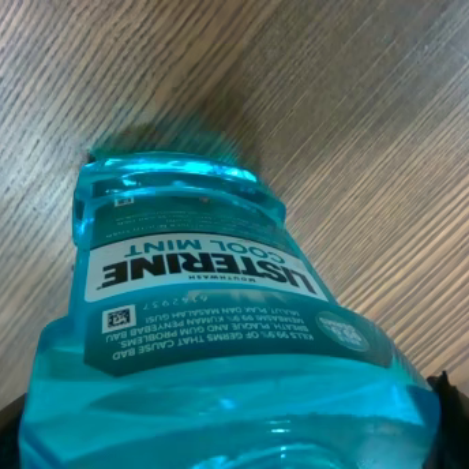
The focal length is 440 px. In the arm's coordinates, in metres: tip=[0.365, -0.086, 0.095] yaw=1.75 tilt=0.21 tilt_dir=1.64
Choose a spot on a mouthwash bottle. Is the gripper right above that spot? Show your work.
Mouthwash bottle: at (220, 383)
Spot straight below the gripper: (187, 209)
Offset right in the picture ≈ -0.007 m (as if seen from straight overhead; perspective puts the point's pixel right of the landing spot)
Offset up in the picture ≈ 0.025 m (as if seen from straight overhead; perspective puts the point's pixel below the landing spot)
Picture right, in the arm's axes = (cos(yaw), sin(yaw)) = (cos(1.75), sin(1.75)) = (-0.178, 0.984)
Picture up, in the arm's axes = (-sin(yaw), cos(yaw)) = (-0.984, -0.178)
Move = offset right · picture right + offset up · picture up = -0.007 · (-0.178, 0.984) + 0.025 · (-0.984, -0.178) = (-0.023, -0.011) m
Target = tip + move = (0.365, -0.086) + (-0.023, -0.011) = (0.342, -0.097) m
Distance to move = √((-0.023)² + (-0.011)²) = 0.025 m
Lined up (within 0.02 m)? 0.025 ≥ 0.02, so no
